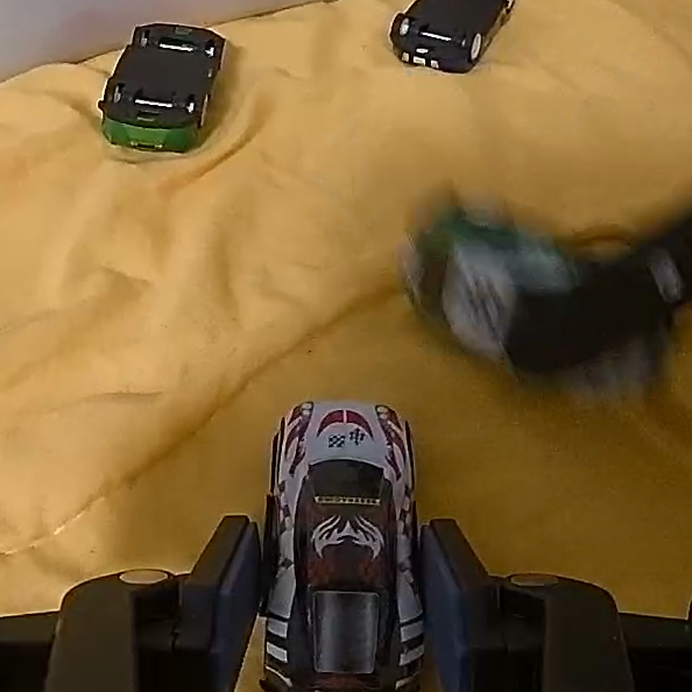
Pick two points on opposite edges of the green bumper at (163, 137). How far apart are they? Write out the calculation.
Real span ~ 2.8 cm
Opposite edges: (103, 131), (198, 141)
Span in the image = sqrt((198 - 103)**2 + (141 - 131)**2) = 96 px
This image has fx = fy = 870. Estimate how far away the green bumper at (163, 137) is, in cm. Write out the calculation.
Depth = focal length * real span / span in the image = 870 * 2.8 / 96 = 25.4 cm
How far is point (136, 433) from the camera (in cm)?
18.3
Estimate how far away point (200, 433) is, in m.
0.184
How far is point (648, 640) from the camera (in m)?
0.092
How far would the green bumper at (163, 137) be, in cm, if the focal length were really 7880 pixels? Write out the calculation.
Depth = focal length * real span / span in the image = 7880 * 2.8 / 96 = 229.8 cm
